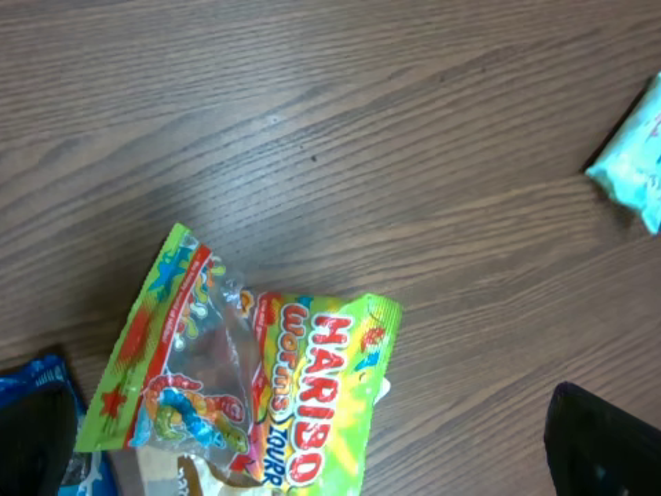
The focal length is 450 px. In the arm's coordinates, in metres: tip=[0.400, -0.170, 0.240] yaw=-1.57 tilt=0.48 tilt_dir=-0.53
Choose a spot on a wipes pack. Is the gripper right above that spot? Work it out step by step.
Wipes pack: pixel (658, 131)
Where the gripper would land: (225, 288)
Error right in the image ≈ 0.375 m
Error up in the image ≈ 0.125 m
Image right, in the arm's axes = (cos(yaw), sin(yaw)) = (cos(-1.57), sin(-1.57)) = (0.001, -1.000)
Image up, in the arm's axes = (-sin(yaw), cos(yaw)) = (1.000, 0.001)
Move = error right × image right + error up × image up = 0.375 × (0.001, -1.000) + 0.125 × (1.000, 0.001) = (0.125, -0.375) m
Goal = tip + move = (0.400, -0.170) + (0.125, -0.375) = (0.525, -0.545) m
Distance to move = √(0.125² + (-0.375)²) = 0.395 m
Lined up (within 0.02 m)? 0.395 ≥ 0.02, so no
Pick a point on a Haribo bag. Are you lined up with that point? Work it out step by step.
Haribo bag: pixel (331, 372)
Where the gripper would land: (225, 288)
Error right in the image ≈ 0.063 m
Error up in the image ≈ -0.051 m
Image right, in the arm's axes = (cos(yaw), sin(yaw)) = (cos(-1.57), sin(-1.57)) = (0.001, -1.000)
Image up, in the arm's axes = (-sin(yaw), cos(yaw)) = (1.000, 0.001)
Move = error right × image right + error up × image up = 0.063 × (0.001, -1.000) + (-0.051) × (1.000, 0.001) = (-0.051, -0.063) m
Goal = tip + move = (0.400, -0.170) + (-0.051, -0.063) = (0.349, -0.233) m
Distance to move = √((-0.051)² + (-0.063)²) = 0.081 m
Lined up (within 0.02 m)? 0.081 ≥ 0.02, so no
